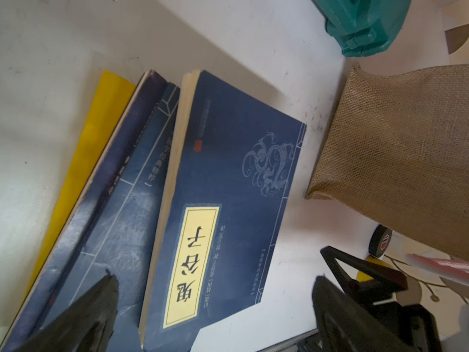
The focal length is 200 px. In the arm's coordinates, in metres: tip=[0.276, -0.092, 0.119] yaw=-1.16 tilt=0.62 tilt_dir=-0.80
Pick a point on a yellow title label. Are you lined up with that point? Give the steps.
Yellow title label: at (199, 218)
Spot straight below the gripper: (175, 237)
Error right in the image ≈ 0.020 m
Error up in the image ≈ 0.008 m
Image right, in the arm's axes = (cos(yaw), sin(yaw)) = (cos(-1.16), sin(-1.16)) = (0.399, -0.917)
Image up, in the arm's axes = (-sin(yaw), cos(yaw)) = (0.917, 0.399)
Move = error right × image right + error up × image up = 0.020 × (0.399, -0.917) + 0.008 × (0.917, 0.399) = (0.015, -0.015) m
Target = tip + move = (0.276, -0.092) + (0.015, -0.015) = (0.291, -0.107) m
Distance to move = √(0.015² + (-0.015)²) = 0.021 m
Lined up (within 0.02 m)? 0.021 ≥ 0.02, so no
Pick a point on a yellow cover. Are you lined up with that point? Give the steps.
Yellow cover: at (115, 89)
Spot straight below the gripper: (175, 237)
Error right in the image ≈ -0.020 m
Error up in the image ≈ 0.092 m
Image right, in the arm's axes = (cos(yaw), sin(yaw)) = (cos(-1.16), sin(-1.16)) = (0.399, -0.917)
Image up, in the arm's axes = (-sin(yaw), cos(yaw)) = (0.917, 0.399)
Move = error right × image right + error up × image up = -0.020 × (0.399, -0.917) + 0.092 × (0.917, 0.399) = (0.076, 0.055) m
Target = tip + move = (0.276, -0.092) + (0.076, 0.055) = (0.352, -0.037) m
Distance to move = √(0.076² + 0.055²) = 0.094 m
Lined up (within 0.02 m)? 0.094 ≥ 0.02, so no
